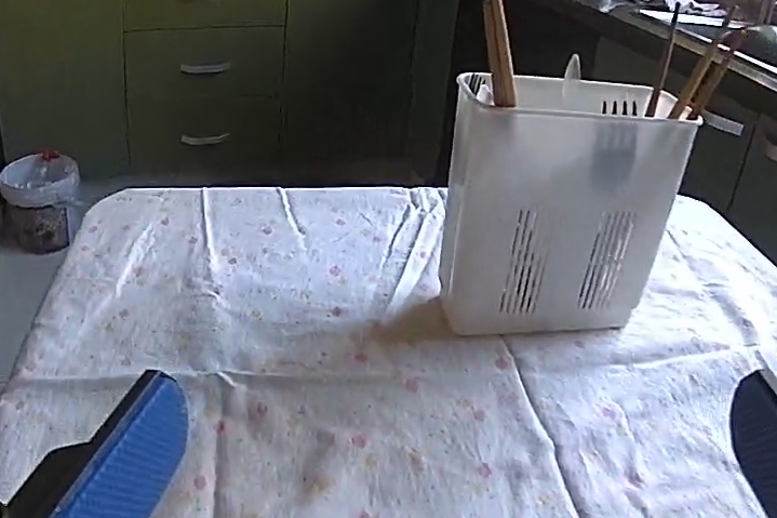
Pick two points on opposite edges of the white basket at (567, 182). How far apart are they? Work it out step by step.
True size ~ 16.3 cm
Edge pixels: (555, 330), (580, 81)
Size in pixels = sqrt((580 - 555)**2 + (330 - 81)**2) = 250 px
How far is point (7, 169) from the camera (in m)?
1.53
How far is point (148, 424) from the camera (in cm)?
9.8
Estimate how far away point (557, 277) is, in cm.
41.3
